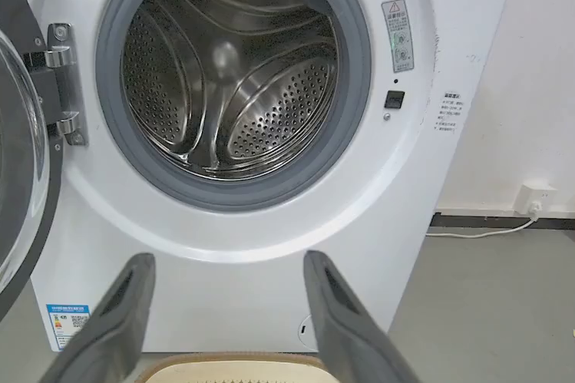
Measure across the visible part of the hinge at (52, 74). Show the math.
Physical span ≈ 11.9 cm
Opposite edges: (47, 30), (60, 135)
Span in pixels = √((60 − 47)² + (135 − 30)²) = 106 px
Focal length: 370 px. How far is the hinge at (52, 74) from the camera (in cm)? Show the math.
Distance = focal length × physical span ÷ span in pixels = 370 × 11.9 ÷ 106 = 41.5 cm
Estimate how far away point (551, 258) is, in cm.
106.2
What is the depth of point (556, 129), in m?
1.031
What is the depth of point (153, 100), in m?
0.806
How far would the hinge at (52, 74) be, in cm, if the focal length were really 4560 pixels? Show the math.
Distance = focal length × physical span ÷ span in pixels = 4560 × 11.9 ÷ 106 = 511.9 cm
